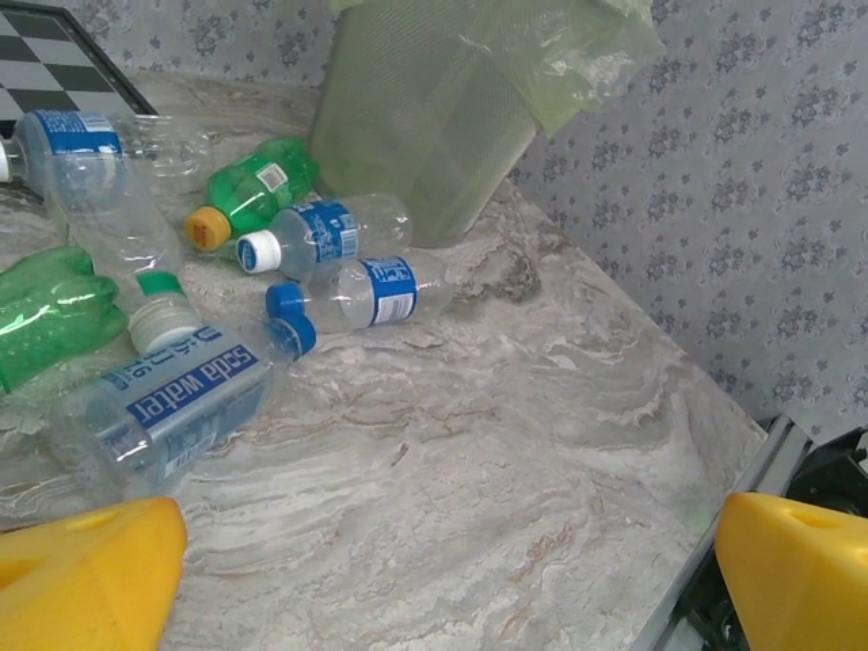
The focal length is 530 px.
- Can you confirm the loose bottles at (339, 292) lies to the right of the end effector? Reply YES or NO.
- NO
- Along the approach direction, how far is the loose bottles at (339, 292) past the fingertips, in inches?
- About 12.0 in.
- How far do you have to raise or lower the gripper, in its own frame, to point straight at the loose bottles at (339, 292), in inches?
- Down: 3.1 in.
